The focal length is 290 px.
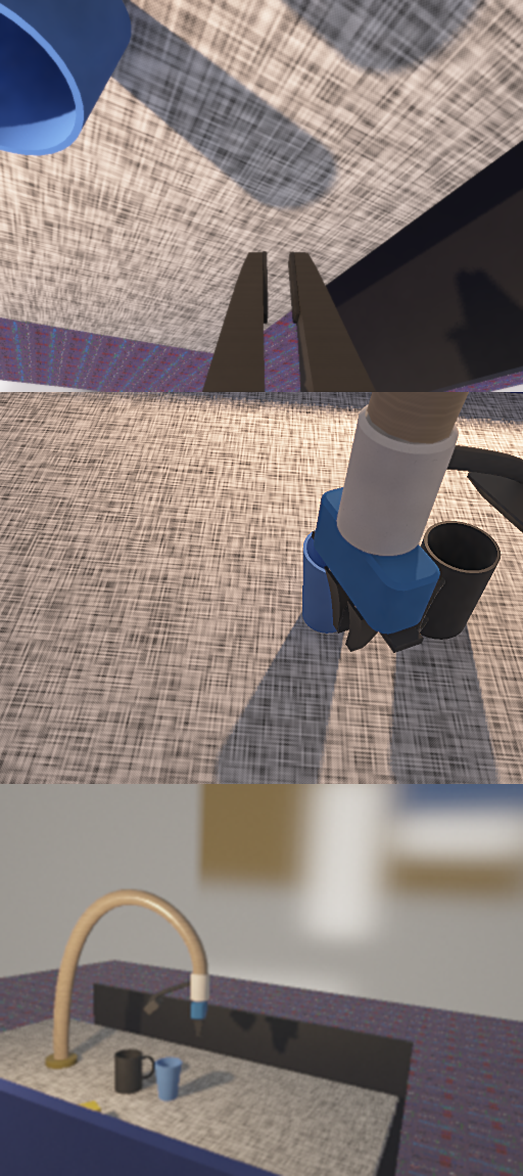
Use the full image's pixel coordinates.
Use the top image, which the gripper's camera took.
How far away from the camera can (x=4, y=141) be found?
13.4 cm

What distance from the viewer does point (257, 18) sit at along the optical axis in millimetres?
182

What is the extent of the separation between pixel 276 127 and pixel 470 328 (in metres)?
0.393

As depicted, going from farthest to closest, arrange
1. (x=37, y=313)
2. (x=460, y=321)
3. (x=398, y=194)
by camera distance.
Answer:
(x=37, y=313), (x=460, y=321), (x=398, y=194)

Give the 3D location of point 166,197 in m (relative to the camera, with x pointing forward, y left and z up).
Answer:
(0.291, 0.094, -0.002)

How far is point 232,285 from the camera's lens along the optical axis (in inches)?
16.19

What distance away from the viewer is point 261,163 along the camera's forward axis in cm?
26.1

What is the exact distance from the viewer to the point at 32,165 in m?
0.262

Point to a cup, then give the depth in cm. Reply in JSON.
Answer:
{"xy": [38, 80], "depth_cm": 16.1}

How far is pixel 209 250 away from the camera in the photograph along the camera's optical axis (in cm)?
35.3

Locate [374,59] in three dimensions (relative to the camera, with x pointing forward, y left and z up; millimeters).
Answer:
(199, -76, 92)

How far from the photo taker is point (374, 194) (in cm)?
28.8

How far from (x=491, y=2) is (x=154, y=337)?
627 mm

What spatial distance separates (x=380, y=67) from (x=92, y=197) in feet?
0.914

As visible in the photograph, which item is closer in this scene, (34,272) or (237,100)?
(237,100)

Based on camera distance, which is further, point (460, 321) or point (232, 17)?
point (460, 321)

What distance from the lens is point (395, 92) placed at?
215 mm

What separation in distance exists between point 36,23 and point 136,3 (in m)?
0.093
